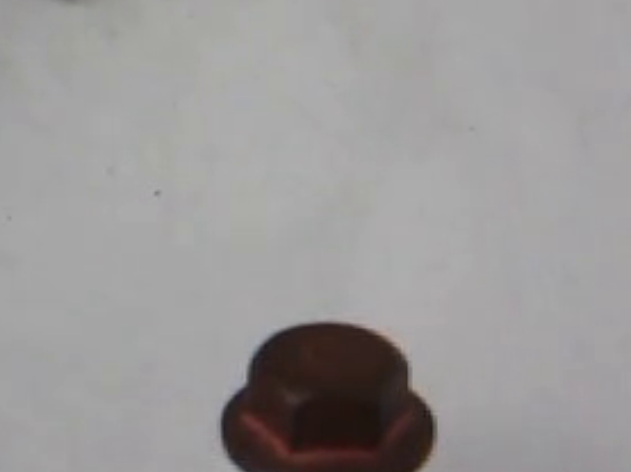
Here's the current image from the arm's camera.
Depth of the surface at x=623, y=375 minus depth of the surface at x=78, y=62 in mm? -53 mm
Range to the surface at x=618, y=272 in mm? 304 mm
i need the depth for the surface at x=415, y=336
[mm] 319 mm
